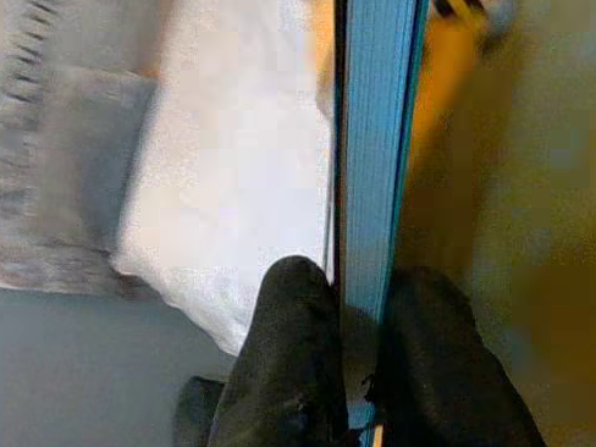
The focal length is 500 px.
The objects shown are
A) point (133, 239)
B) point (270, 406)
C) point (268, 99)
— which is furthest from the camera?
point (133, 239)

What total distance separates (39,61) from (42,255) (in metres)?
0.43

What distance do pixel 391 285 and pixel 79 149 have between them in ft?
3.44

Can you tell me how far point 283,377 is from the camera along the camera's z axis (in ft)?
0.21

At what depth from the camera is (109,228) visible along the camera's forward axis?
1.03m

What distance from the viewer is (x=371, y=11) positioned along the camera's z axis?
0.207 feet

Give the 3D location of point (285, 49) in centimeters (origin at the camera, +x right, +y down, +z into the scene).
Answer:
(-1.2, -16.3, 47.0)

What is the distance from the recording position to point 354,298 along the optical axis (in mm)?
78

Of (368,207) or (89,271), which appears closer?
(368,207)

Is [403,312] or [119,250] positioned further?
[119,250]

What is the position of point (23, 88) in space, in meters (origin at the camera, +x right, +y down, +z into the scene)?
(-0.601, -0.295, 1.112)

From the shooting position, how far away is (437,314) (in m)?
0.07

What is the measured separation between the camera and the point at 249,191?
47.4 cm

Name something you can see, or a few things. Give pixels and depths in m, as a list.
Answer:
- blue-edged book (379,137): 0.067 m

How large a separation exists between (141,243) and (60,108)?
0.37 metres

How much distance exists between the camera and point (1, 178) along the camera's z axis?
111.3 centimetres

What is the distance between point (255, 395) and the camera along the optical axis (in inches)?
2.44

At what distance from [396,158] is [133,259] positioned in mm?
978
